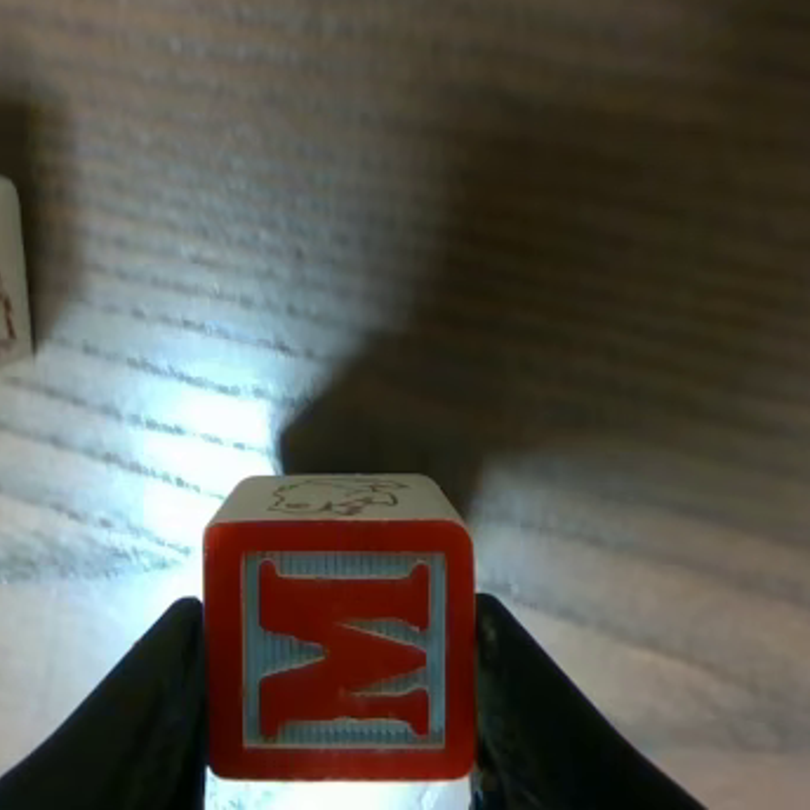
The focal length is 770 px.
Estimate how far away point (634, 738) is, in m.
0.127
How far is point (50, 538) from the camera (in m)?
0.135
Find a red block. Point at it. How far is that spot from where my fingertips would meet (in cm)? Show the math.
Where the fingertips would meet: at (323, 663), depth: about 9.5 cm
Red block: at (340, 552), depth: about 8.3 cm
Forward = object depth - fingertip depth = 8.3 - 9.5 = -1.2 cm
Right of the fingertips: about 0.2 cm
Down from the fingertips: about -1.6 cm
Total distance = sqrt(forward^2 + right^2 + down^2) = sqrt((-1.2)^2 + 0.2^2 + (-1.6)^2) = 2.0 cm
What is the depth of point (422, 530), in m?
0.084
